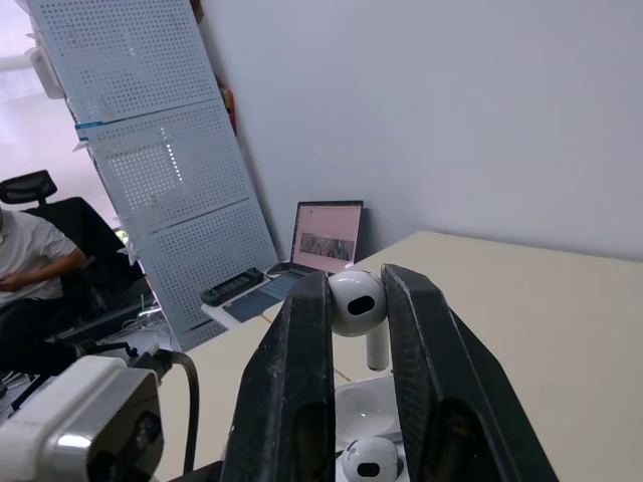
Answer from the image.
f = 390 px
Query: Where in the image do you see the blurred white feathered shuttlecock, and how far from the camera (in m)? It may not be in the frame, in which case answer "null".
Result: null
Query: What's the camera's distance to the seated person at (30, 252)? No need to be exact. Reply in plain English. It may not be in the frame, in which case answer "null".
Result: Its depth is about 1.6m.
